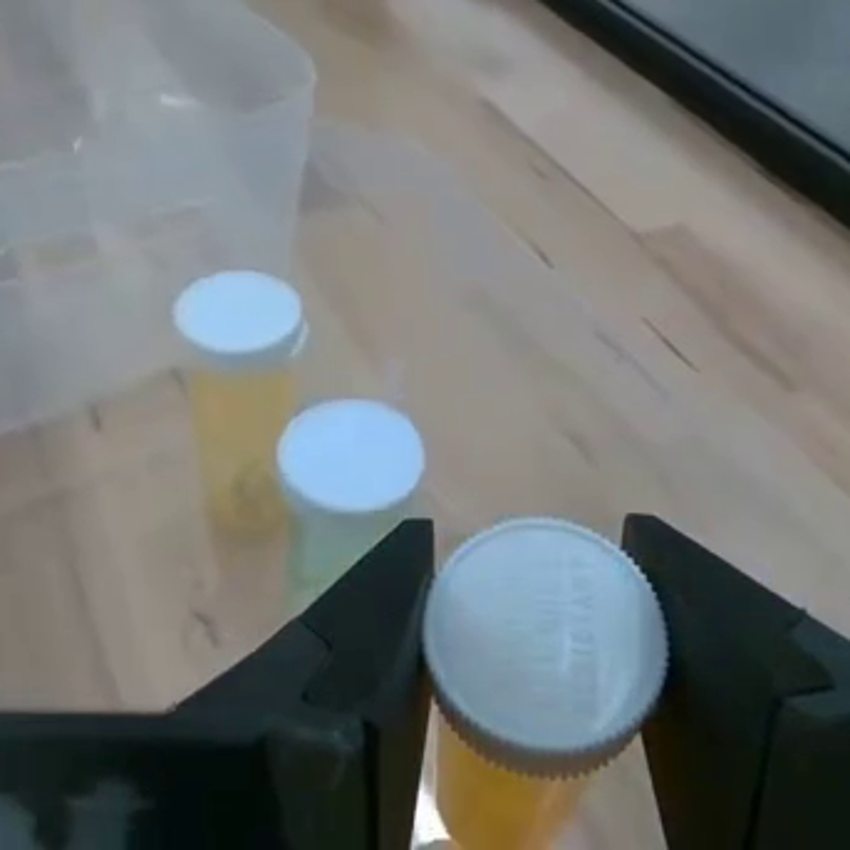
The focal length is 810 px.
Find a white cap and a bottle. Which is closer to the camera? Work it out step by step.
White cap: at (543, 613), depth: about 8.5 cm
Bottle: at (234, 308), depth: about 17.3 cm
Compare the depths: 8.5 < 17.3
Closer: white cap
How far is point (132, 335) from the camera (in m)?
0.229
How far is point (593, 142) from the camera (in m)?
0.383
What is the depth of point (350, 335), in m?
0.273
